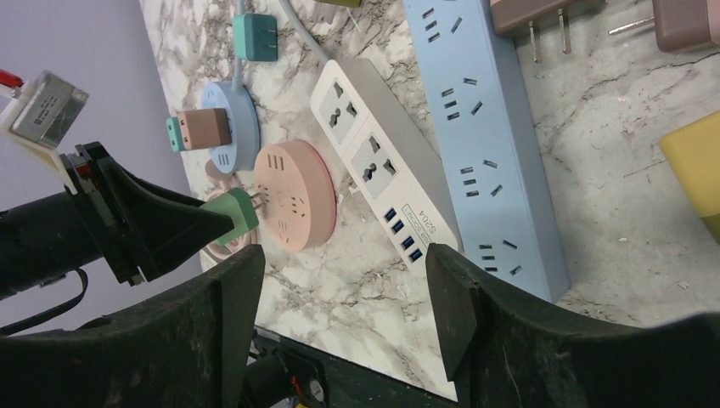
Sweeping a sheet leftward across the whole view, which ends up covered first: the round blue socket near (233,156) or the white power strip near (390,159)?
The white power strip.

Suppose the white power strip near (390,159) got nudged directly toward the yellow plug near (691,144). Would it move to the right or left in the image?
Right.

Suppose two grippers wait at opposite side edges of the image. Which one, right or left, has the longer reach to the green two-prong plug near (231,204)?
Right.

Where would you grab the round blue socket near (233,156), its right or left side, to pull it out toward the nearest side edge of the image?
Left.

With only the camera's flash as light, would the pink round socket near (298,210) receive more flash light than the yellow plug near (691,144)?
No.

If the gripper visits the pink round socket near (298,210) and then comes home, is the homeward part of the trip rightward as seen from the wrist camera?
Yes.

